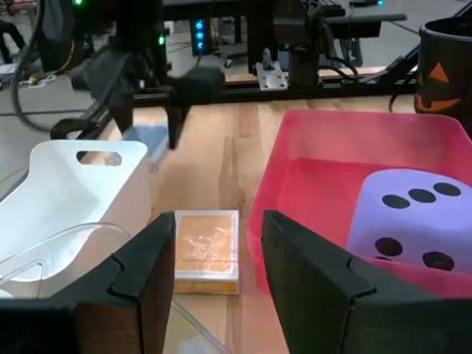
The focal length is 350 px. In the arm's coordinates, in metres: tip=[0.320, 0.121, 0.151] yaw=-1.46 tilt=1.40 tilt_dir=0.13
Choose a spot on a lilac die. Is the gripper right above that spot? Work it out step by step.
Lilac die: pixel (419, 225)
Going straight down, the gripper lands: below the picture
Error right in the picture: about 0.132 m
Error up in the picture: about 0.093 m
Picture right, in the arm's axes = (cos(yaw), sin(yaw)) = (cos(-1.46), sin(-1.46)) = (0.111, -0.994)
Picture up, in the arm's axes = (-sin(yaw), cos(yaw)) = (0.994, 0.111)
Move = error right * picture right + error up * picture up = 0.132 * (0.111, -0.994) + 0.093 * (0.994, 0.111) = (0.107, -0.121) m
New position = tip + move = (0.320, 0.121) + (0.107, -0.121) = (0.427, 0.000) m
Length of the move = sqrt(0.107^2 + (-0.121)^2) = 0.162 m
Lined up (within 0.02 m)? 0.162 >= 0.02, so no
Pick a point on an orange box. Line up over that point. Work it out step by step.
Orange box: pixel (205, 226)
Going straight down, the gripper lands: below the picture
Error right in the picture: about -0.012 m
Error up in the picture: about 0.179 m
Picture right, in the arm's axes = (cos(yaw), sin(yaw)) = (cos(-1.46), sin(-1.46)) = (0.111, -0.994)
Picture up, in the arm's axes = (-sin(yaw), cos(yaw)) = (0.994, 0.111)
Move = error right * picture right + error up * picture up = -0.012 * (0.111, -0.994) + 0.179 * (0.994, 0.111) = (0.177, 0.032) m
New position = tip + move = (0.320, 0.121) + (0.177, 0.032) = (0.497, 0.153) m
Length of the move = sqrt(0.177^2 + 0.032^2) = 0.180 m
Lined up before the move (within 0.02 m)? 0.180 >= 0.02, so no
